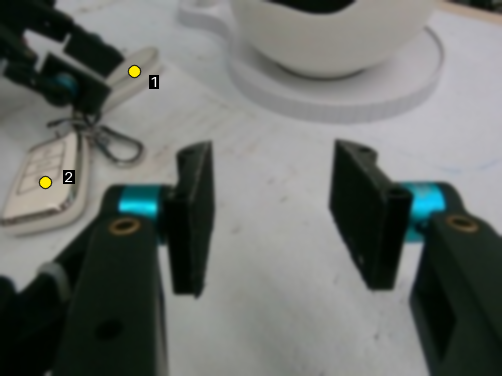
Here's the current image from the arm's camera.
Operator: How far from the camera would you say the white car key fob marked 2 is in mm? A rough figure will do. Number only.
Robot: 188
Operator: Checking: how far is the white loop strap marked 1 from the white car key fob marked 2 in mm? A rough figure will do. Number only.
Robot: 115
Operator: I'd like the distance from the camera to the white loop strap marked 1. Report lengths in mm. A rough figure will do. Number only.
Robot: 259
